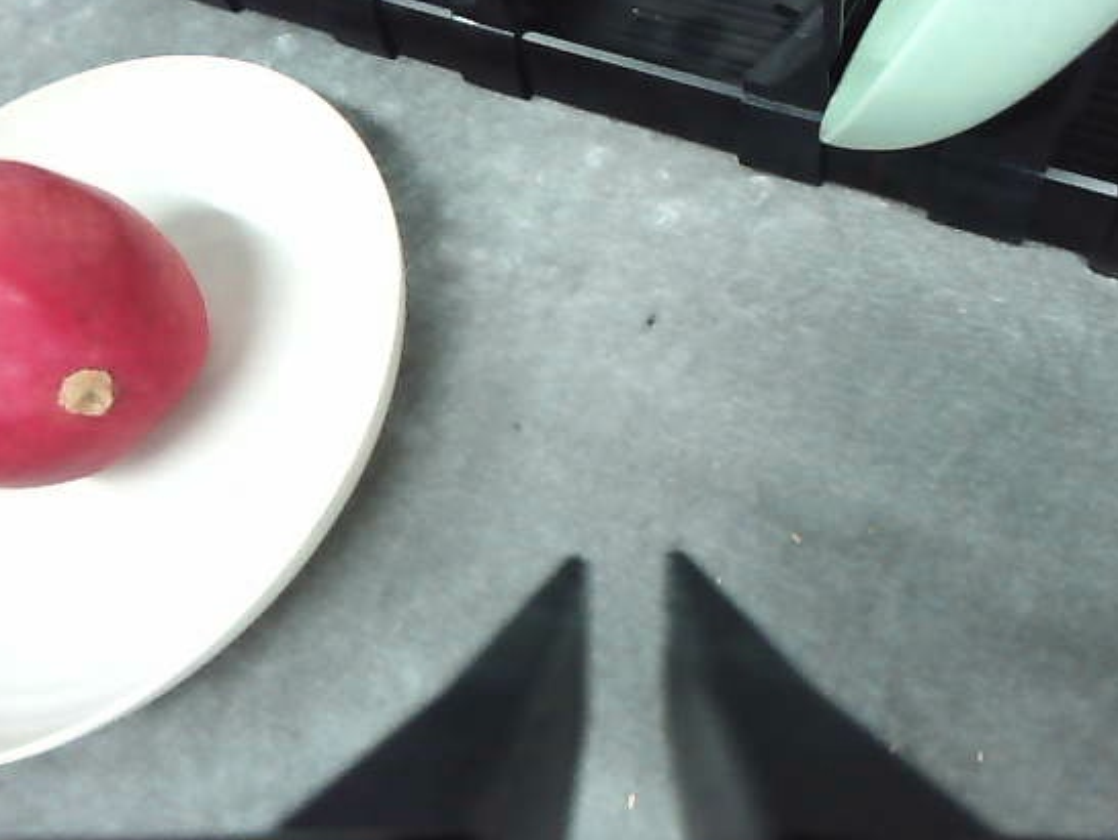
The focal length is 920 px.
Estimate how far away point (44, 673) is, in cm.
22.5
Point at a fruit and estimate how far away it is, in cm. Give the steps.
Location: (62, 326)
Edges: (79, 183), (79, 476)
Size in the image = 476 − 183 = 293 px
Actual size ≈ 6.9 cm
Depth = focal length × actual size ÷ size in the image = 920 × 6.9 ÷ 293 = 21.7 cm
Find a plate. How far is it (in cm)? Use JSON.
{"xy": [318, 285], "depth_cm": 26.2}
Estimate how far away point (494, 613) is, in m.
0.211
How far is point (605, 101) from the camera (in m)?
0.260
